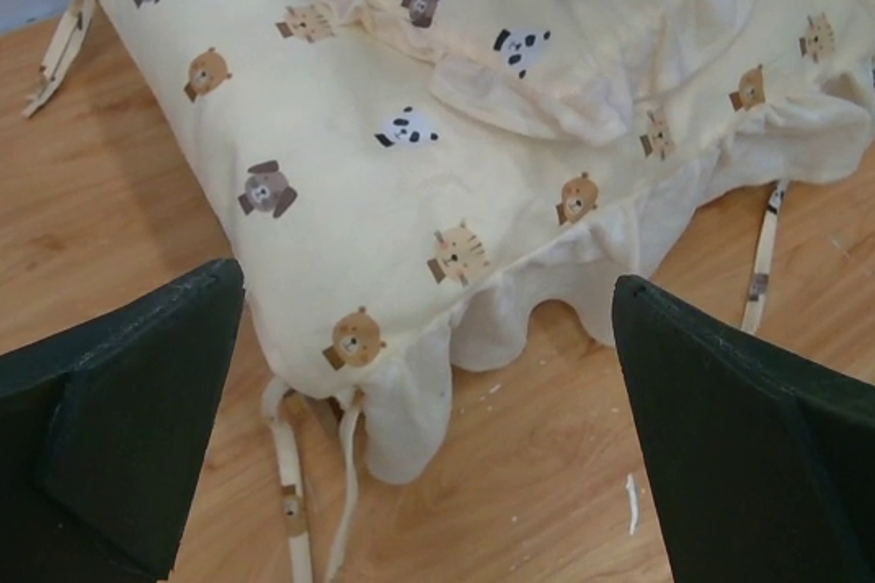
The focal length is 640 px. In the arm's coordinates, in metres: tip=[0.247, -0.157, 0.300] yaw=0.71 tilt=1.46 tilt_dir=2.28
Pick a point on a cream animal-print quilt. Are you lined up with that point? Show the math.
Cream animal-print quilt: pixel (304, 115)
Where the gripper would land if lowered straight down: (422, 493)
Offset right in the picture ≈ -0.064 m
Offset up in the picture ≈ 0.149 m
Picture right, in the arm's axes = (cos(yaw), sin(yaw)) = (cos(0.71), sin(0.71)) = (0.758, 0.652)
Picture up, in the arm's axes = (-sin(yaw), cos(yaw)) = (-0.652, 0.758)
Move = offset right × picture right + offset up × picture up = -0.064 × (0.758, 0.652) + 0.149 × (-0.652, 0.758) = (-0.146, 0.071) m
New position = tip + move = (0.247, -0.157) + (-0.146, 0.071) = (0.101, -0.086) m
Distance to move = √((-0.146)² + 0.071²) = 0.162 m
Lined up (within 0.02 m)? 0.162 ≥ 0.02, so no
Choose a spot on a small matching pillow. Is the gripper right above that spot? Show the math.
Small matching pillow: pixel (549, 72)
Where the gripper would land if lowered straight down: (422, 493)
Offset right in the picture ≈ 0.063 m
Offset up in the picture ≈ 0.184 m
Picture right, in the arm's axes = (cos(yaw), sin(yaw)) = (cos(0.71), sin(0.71)) = (0.758, 0.652)
Picture up, in the arm's axes = (-sin(yaw), cos(yaw)) = (-0.652, 0.758)
Move = offset right × picture right + offset up × picture up = 0.063 × (0.758, 0.652) + 0.184 × (-0.652, 0.758) = (-0.072, 0.181) m
New position = tip + move = (0.247, -0.157) + (-0.072, 0.181) = (0.175, 0.024) m
Distance to move = √((-0.072)² + 0.181²) = 0.195 m
Lined up (within 0.02 m)? 0.195 ≥ 0.02, so no
